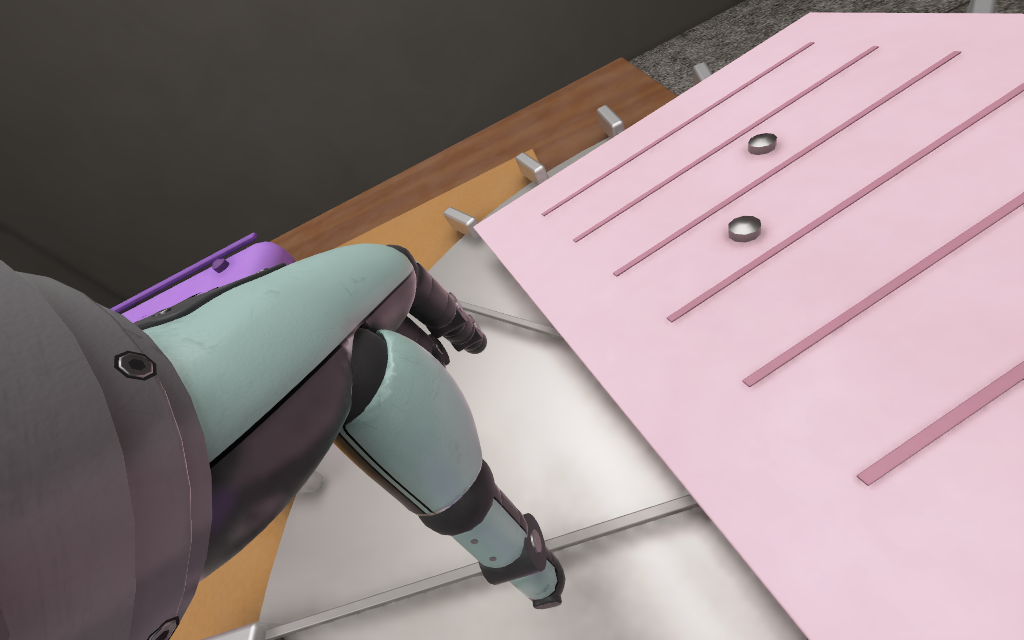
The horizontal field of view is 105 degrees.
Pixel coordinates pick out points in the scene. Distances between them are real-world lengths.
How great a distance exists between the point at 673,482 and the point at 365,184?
278.2cm

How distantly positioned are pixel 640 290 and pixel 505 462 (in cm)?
15.6

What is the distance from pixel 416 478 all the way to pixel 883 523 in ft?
0.61

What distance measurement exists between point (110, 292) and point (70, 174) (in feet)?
2.94

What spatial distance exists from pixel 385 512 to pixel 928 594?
0.29 meters

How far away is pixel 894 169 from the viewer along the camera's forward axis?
0.858 feet

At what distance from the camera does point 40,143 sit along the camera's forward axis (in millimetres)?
2155

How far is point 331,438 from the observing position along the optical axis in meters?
0.07

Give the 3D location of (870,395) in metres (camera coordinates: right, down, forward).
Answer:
(0.168, 0.035, 0.188)

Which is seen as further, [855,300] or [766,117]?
[766,117]

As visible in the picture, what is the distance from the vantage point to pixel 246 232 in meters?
2.71

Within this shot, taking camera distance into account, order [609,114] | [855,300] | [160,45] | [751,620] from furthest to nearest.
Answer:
[160,45]
[609,114]
[855,300]
[751,620]

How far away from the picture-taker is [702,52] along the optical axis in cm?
208.7

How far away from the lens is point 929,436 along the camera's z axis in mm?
169

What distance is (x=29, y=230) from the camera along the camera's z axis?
8.067 feet

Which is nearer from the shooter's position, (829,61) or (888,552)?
(888,552)

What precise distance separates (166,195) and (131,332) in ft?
10.70

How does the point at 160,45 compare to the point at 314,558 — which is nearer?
the point at 314,558

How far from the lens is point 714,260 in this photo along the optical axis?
273mm

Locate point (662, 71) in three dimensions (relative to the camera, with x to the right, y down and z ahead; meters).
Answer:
(0.803, -1.326, 2.132)

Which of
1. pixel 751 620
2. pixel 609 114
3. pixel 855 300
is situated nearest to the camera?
pixel 751 620

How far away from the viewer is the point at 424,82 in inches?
89.15

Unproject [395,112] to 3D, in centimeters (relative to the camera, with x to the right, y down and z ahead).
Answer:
(-68.4, -121.9, 234.7)
